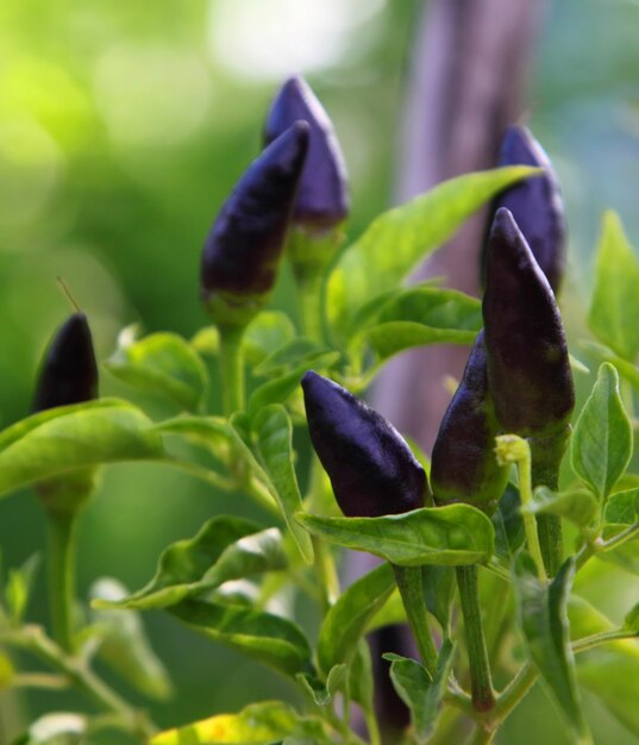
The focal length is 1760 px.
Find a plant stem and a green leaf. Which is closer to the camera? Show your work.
Plant stem: at (550, 480), depth ≈ 27.8 cm
Green leaf: at (407, 240), depth ≈ 33.8 cm
Compare the depths: 27.8 < 33.8
Closer to the camera: plant stem
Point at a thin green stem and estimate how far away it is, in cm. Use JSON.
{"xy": [61, 575], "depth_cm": 34.2}
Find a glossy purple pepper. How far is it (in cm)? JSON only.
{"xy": [525, 338], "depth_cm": 26.1}
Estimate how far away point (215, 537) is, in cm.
30.5
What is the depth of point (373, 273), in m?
0.340
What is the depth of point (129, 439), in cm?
31.2
